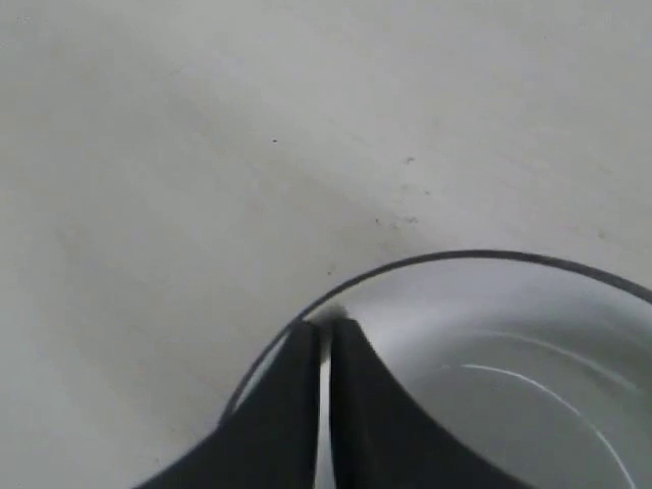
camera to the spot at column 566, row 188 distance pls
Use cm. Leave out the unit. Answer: 20.1
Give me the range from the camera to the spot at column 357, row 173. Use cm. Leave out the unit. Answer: 22.7
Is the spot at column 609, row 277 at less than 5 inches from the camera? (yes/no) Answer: no
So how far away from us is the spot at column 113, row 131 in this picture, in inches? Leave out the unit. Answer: 10.7
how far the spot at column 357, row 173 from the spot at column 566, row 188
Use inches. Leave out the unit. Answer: 3.4
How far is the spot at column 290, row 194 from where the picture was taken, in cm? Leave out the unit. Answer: 23.3
